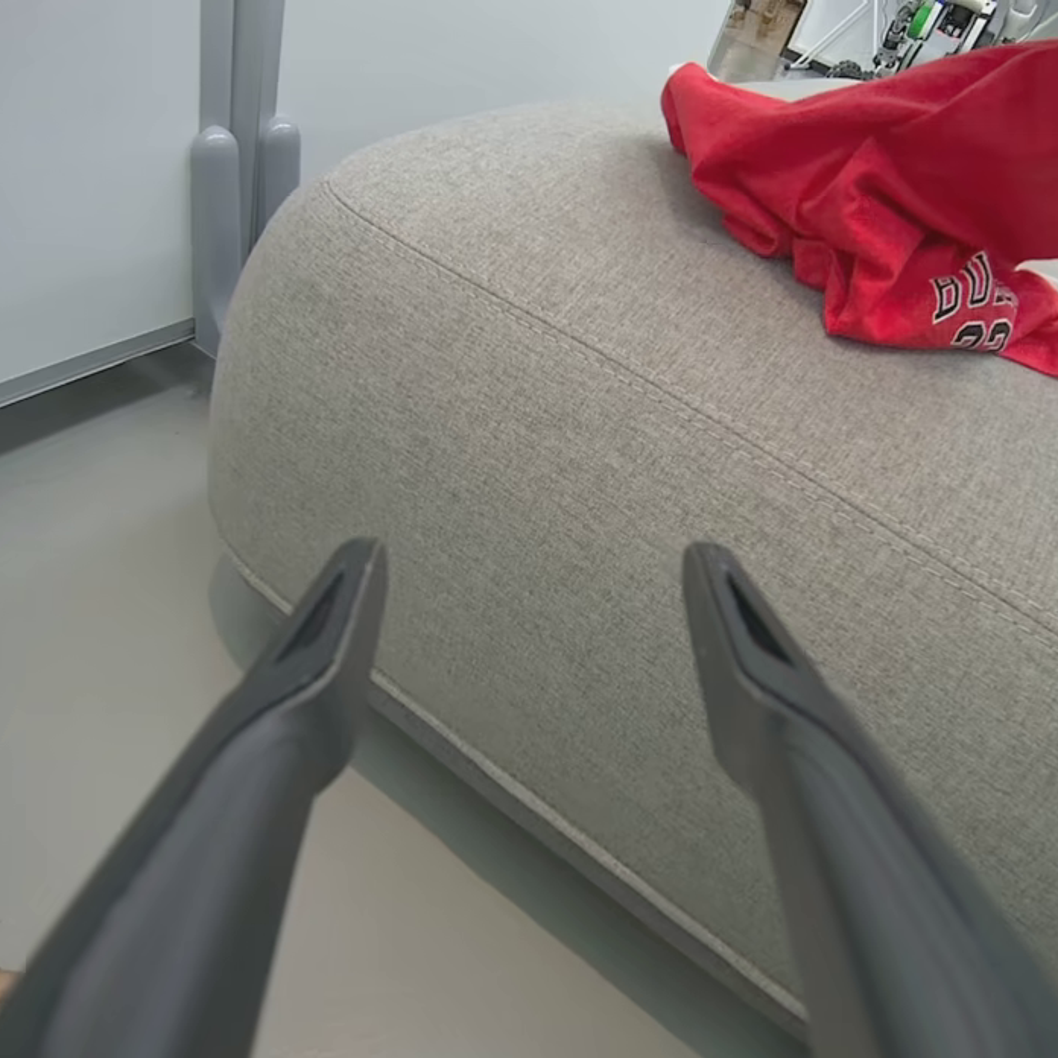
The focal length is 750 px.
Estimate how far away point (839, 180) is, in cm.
27.4
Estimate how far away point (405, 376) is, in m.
0.30
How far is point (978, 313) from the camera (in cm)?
28.7
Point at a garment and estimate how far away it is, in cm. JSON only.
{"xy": [934, 177], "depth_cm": 27.2}
